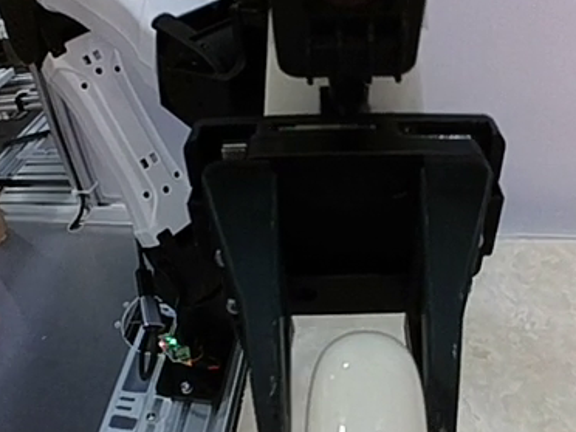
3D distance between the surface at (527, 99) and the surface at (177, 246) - 0.421 metres
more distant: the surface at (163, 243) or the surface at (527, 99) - The surface at (527, 99)
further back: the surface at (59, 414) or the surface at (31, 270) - The surface at (31, 270)
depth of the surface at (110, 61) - 0.430 metres
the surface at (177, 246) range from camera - 0.459 metres
